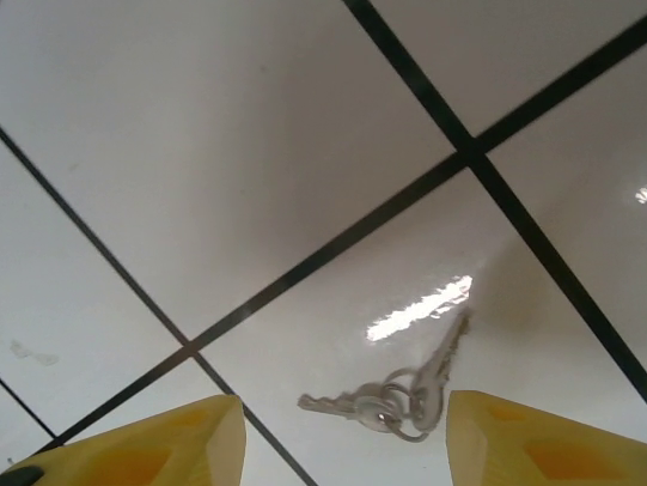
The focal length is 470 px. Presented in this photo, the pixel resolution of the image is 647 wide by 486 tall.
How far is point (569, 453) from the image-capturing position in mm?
70

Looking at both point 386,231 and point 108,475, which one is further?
point 386,231

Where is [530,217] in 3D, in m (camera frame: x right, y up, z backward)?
(0.041, 0.005, -0.093)

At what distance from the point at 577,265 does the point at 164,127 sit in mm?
98

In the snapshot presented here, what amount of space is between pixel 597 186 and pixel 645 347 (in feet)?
0.120

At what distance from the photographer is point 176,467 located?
2.54 inches

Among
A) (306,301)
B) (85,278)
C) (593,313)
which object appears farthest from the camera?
(85,278)

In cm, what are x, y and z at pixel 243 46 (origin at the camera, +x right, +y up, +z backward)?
(-1.7, 4.2, -10.0)

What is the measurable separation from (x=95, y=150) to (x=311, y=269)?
0.066m

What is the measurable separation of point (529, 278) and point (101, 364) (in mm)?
141

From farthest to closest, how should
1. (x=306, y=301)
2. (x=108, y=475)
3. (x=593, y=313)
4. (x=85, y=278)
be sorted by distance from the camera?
(x=85, y=278), (x=306, y=301), (x=593, y=313), (x=108, y=475)

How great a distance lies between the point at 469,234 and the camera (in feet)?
0.324

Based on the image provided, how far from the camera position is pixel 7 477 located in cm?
6.4

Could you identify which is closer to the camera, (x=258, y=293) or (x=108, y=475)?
(x=108, y=475)

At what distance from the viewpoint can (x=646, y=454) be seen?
6.4 cm

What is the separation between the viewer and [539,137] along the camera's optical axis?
0.284ft

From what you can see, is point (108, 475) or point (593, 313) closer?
point (108, 475)

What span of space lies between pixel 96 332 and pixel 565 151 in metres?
0.147

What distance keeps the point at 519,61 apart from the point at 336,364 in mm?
84

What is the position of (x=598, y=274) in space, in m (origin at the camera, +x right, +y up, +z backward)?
(0.055, -0.006, -0.093)

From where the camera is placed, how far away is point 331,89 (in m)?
0.097

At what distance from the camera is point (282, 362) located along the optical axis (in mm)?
132

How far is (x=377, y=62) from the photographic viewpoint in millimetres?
92
